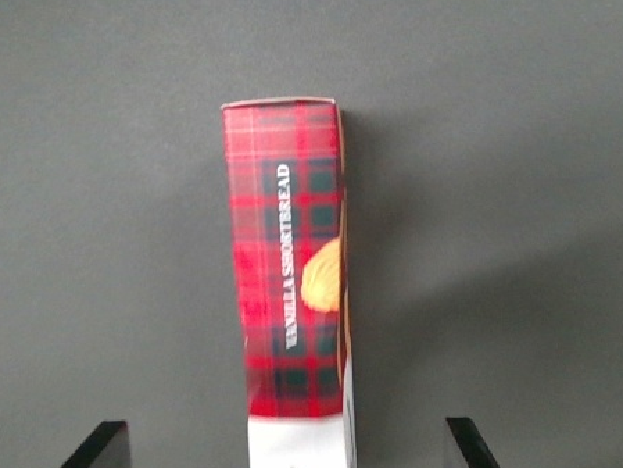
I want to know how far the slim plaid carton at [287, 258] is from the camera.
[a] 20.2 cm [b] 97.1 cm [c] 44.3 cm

a

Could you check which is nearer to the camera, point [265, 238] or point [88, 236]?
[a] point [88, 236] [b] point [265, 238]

b

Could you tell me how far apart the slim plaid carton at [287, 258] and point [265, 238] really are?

1.1 cm

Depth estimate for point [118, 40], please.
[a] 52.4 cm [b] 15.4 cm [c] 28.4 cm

c

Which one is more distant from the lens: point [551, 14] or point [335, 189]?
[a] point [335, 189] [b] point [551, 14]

b

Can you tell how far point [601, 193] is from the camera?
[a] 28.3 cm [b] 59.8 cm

a

